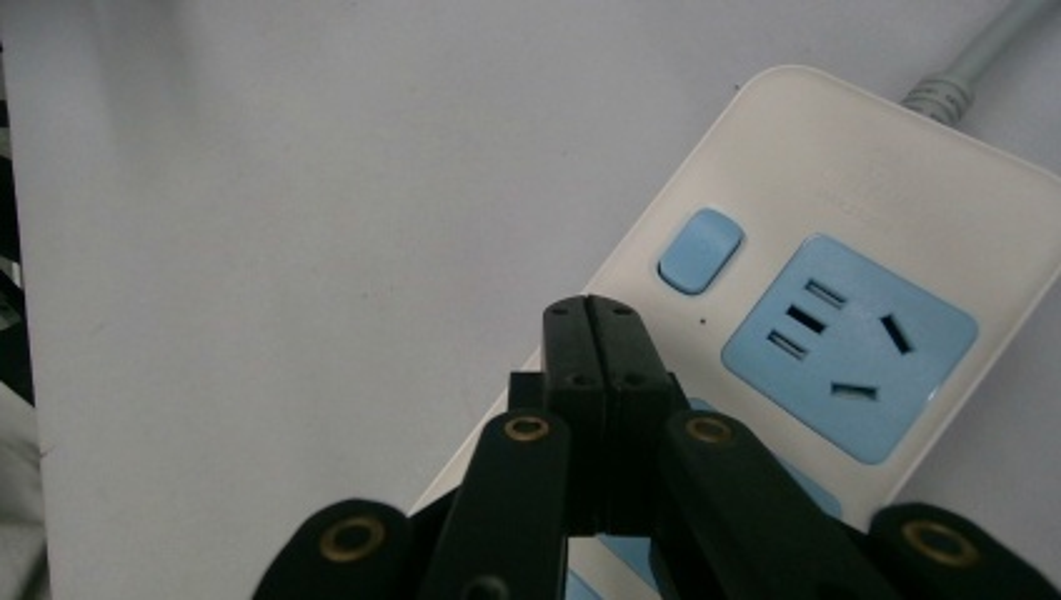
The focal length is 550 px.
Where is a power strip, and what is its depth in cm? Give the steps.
Position in the image: (834, 266)
Edges: (697, 150), (982, 374)
Apparent size = √((982 - 697)² + (374 - 150)²) = 362 px
True size ≈ 6.8 cm
Depth = focal length × true size / apparent size = 550 × 6.8 / 362 = 10.3 cm
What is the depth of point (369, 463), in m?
0.154
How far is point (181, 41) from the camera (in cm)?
22.7
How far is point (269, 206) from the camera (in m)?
0.190
